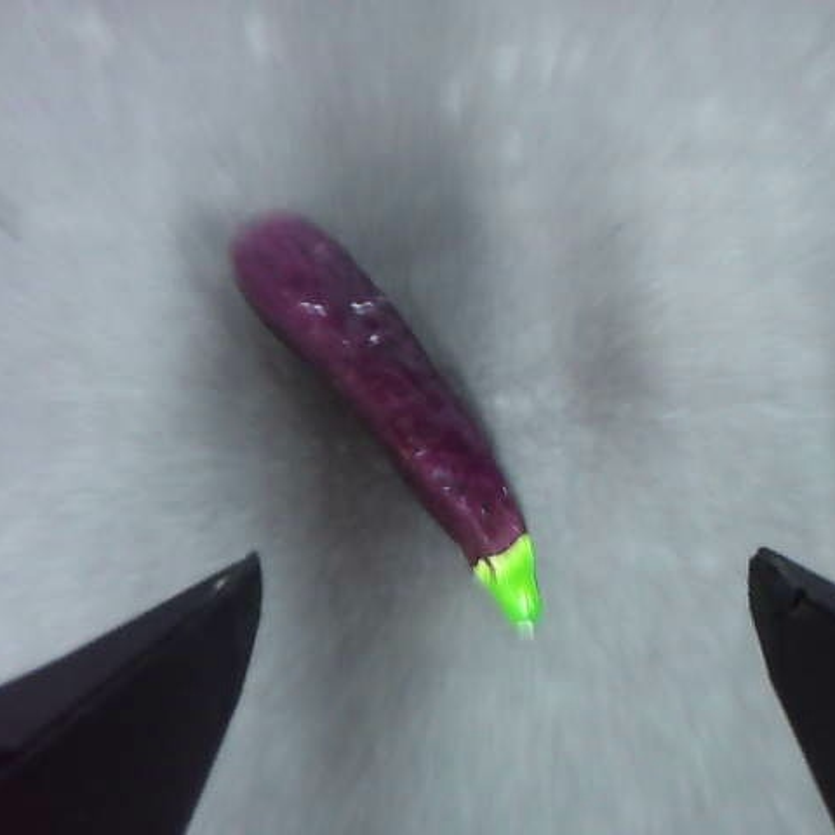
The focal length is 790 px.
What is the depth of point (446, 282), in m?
0.333
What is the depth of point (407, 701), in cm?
28.7
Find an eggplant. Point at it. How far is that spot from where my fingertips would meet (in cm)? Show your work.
Where the fingertips would meet: pixel (508, 578), depth ≈ 13.3 cm
Eggplant: pixel (305, 286), depth ≈ 28.3 cm
Ahead = object depth - fingertip depth = 28.3 - 13.3 = 15.0 cm
Right of the fingertips ≈ -7.3 cm
Down from the fingertips ≈ -7.4 cm
Straight-line distance = √(ahead² + right² + down²) = √(15.0² + (-7.3)² + (-7.4)²) = 18.2 cm
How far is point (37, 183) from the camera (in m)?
0.314
